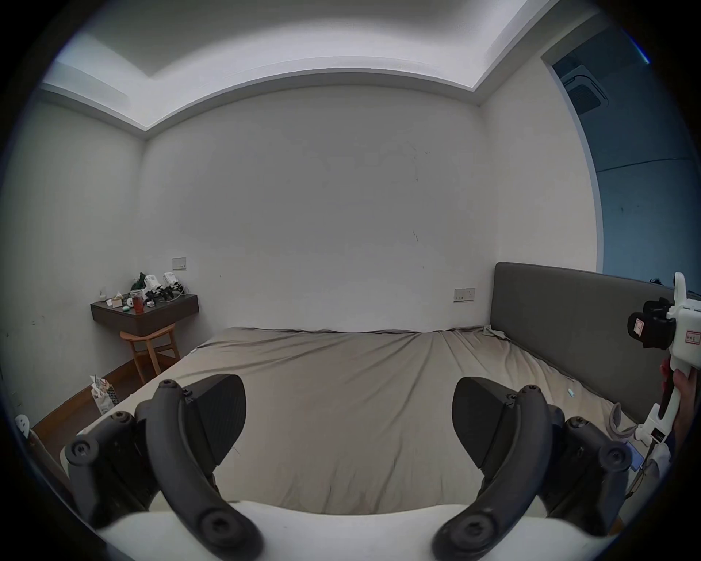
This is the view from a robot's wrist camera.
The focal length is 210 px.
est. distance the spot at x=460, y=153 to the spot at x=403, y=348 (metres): 1.42
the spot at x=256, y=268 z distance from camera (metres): 1.32
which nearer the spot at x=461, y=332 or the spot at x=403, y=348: spot at x=403, y=348
